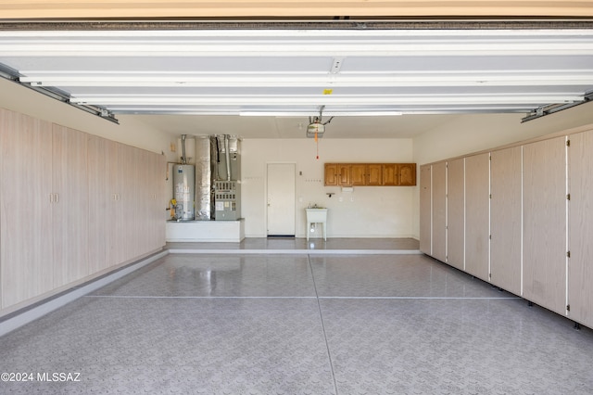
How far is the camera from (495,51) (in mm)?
2121

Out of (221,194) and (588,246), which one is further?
(221,194)

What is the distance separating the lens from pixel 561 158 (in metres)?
2.90

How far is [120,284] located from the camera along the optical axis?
417cm

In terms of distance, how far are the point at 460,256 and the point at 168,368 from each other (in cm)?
441

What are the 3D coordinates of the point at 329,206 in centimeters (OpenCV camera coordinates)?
(94, 25, 826)

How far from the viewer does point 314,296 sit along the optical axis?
12.1 feet

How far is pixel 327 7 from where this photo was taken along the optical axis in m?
1.60

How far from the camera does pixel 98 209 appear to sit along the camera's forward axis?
13.4ft

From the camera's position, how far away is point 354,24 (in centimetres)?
185

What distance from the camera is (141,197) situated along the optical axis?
5184mm

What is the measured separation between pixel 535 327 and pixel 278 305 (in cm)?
262

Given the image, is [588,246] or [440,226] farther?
[440,226]

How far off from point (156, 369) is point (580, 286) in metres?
3.77

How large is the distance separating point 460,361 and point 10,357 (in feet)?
11.6

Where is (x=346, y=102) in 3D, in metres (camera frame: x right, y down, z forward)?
(0.59, -1.13, 3.44)

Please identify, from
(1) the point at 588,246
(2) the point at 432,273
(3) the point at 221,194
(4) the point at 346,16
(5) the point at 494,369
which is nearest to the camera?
(4) the point at 346,16

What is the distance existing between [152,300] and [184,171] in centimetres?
454

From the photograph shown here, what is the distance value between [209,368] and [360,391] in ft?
3.61

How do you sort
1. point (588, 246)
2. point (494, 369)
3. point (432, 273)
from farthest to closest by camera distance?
point (432, 273)
point (588, 246)
point (494, 369)

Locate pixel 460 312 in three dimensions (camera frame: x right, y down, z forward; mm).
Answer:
(1814, 1279, 3205)

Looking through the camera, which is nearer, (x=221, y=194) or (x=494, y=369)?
(x=494, y=369)

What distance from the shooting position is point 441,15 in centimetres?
170
